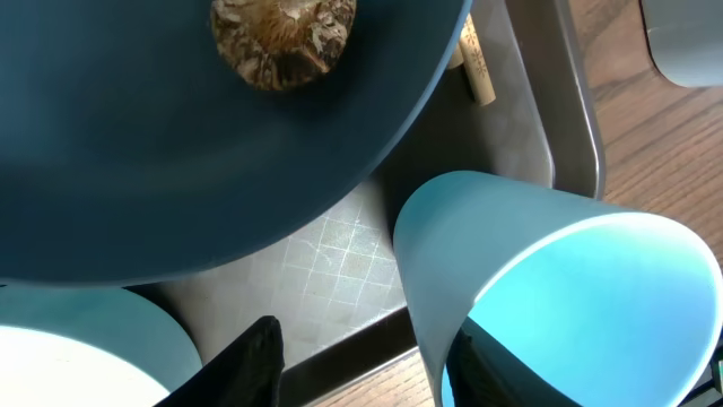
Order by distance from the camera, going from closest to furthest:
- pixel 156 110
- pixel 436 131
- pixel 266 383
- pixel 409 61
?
pixel 266 383 → pixel 409 61 → pixel 156 110 → pixel 436 131

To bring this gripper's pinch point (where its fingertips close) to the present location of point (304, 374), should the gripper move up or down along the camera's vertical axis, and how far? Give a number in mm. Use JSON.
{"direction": "down", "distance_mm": 49}

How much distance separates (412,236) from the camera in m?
0.129

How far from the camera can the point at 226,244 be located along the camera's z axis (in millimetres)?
105

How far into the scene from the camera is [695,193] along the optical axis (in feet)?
0.610

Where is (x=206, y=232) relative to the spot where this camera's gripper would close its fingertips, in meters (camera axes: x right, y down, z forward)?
(-0.047, -0.025, 0.015)

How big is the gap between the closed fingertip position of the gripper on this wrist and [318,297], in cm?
7.5

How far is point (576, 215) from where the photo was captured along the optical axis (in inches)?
3.12

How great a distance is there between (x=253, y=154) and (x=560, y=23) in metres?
0.125

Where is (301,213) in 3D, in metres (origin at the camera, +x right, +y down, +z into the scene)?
(-0.018, 0.003, 0.104)

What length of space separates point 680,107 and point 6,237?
260mm

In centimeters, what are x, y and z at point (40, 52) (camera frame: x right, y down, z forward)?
(-10.7, -5.0, 12.0)

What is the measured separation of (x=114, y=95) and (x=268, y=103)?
0.172 ft

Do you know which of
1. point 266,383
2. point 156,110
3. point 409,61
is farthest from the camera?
point 156,110

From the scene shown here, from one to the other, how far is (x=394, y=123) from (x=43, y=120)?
12.2cm

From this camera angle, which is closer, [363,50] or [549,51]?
[363,50]

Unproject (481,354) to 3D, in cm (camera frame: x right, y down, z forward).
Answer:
(2.3, 2.9, 7.1)

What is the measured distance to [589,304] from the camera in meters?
0.120

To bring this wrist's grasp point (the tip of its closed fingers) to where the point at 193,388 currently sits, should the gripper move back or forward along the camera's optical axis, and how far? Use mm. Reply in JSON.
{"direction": "back", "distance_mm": 36}

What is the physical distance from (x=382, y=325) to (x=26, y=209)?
0.141m

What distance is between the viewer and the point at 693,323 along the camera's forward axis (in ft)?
0.303

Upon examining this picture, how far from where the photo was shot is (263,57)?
11.3cm

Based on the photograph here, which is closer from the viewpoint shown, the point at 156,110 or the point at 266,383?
the point at 266,383

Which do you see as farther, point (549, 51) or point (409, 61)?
point (549, 51)

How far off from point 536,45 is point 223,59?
0.390ft

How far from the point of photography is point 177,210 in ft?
0.393

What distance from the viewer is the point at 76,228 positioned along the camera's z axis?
109 millimetres
